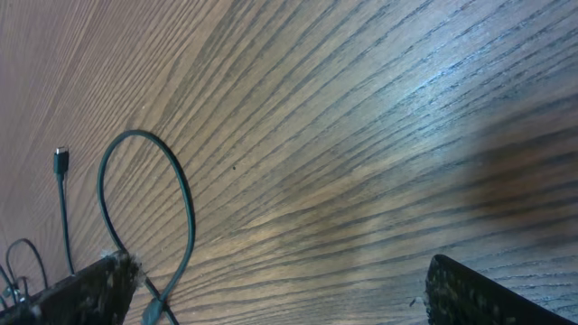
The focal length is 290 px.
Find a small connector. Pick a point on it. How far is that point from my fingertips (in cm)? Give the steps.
Where the fingertips would meet: at (285, 268), depth ≈ 9.5 cm
Small connector: at (60, 154), depth ≈ 30.5 cm
Ahead = object depth - fingertip depth = 30.5 - 9.5 = 21.0 cm
Right of the fingertips ≈ -23.7 cm
Down from the fingertips ≈ -4.2 cm
Straight-line distance = sqrt(ahead^2 + right^2 + down^2) = sqrt(21.0^2 + (-23.7)^2 + (-4.2)^2) = 31.9 cm
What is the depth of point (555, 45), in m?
0.095
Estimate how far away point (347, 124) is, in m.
0.138
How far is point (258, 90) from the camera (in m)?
0.163
